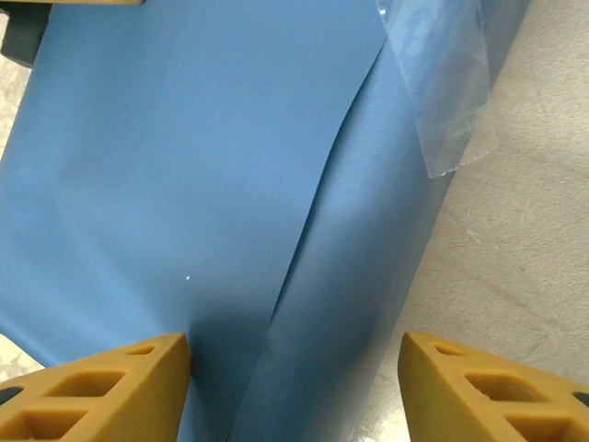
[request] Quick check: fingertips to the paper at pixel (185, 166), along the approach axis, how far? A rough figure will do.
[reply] 0.03 m
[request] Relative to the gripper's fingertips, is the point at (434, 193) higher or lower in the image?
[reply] higher
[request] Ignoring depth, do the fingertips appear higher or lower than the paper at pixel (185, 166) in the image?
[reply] lower
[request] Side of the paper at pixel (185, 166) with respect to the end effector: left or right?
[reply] left
